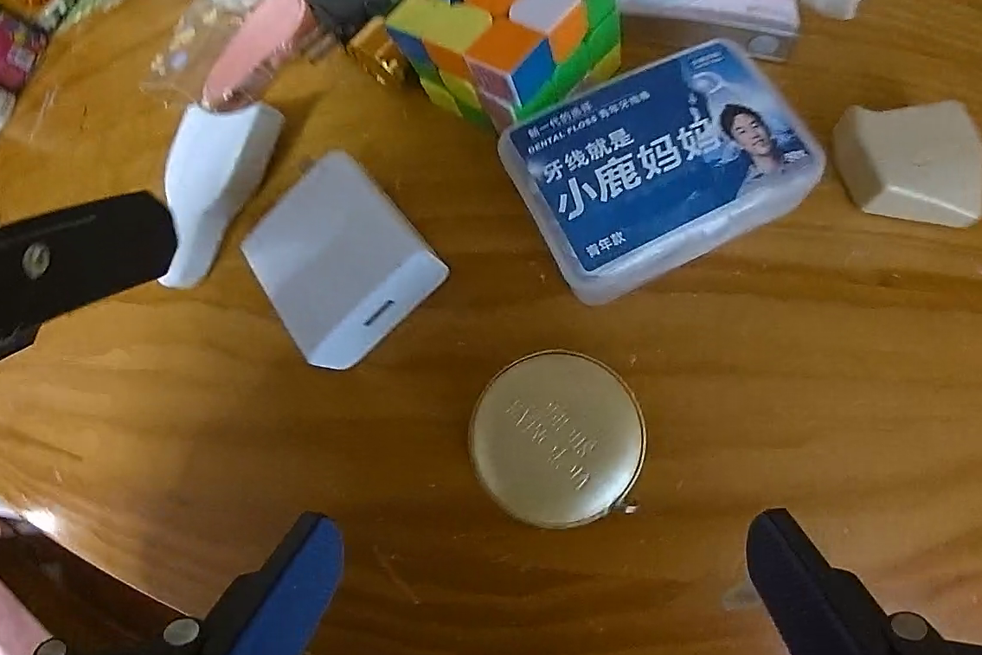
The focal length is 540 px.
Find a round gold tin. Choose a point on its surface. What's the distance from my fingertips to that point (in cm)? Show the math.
Where the fingertips would meet: at (552, 515), depth ≈ 12.9 cm
Round gold tin: at (557, 436), depth ≈ 16.1 cm
Ahead = object depth - fingertip depth = 16.1 - 12.9 = 3.2 cm
Right of the fingertips ≈ 0.2 cm
Down from the fingertips ≈ -1.6 cm
Straight-line distance = √(ahead² + right² + down²) = √(3.2² + 0.2² + (-1.6)²) = 3.6 cm
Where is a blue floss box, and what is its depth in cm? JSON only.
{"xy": [661, 168], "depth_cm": 14.5}
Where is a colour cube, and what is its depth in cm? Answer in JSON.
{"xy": [518, 25], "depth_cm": 13.4}
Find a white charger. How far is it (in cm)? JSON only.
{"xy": [345, 259], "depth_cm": 16.1}
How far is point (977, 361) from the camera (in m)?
0.16
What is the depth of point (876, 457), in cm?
16.0
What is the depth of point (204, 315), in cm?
20.3
